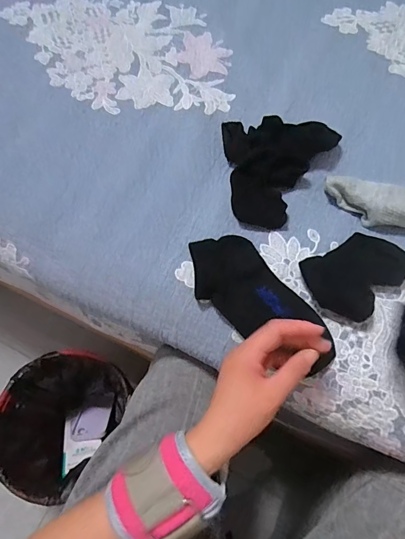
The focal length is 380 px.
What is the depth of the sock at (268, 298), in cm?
43.0
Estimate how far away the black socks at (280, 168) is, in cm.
50.6
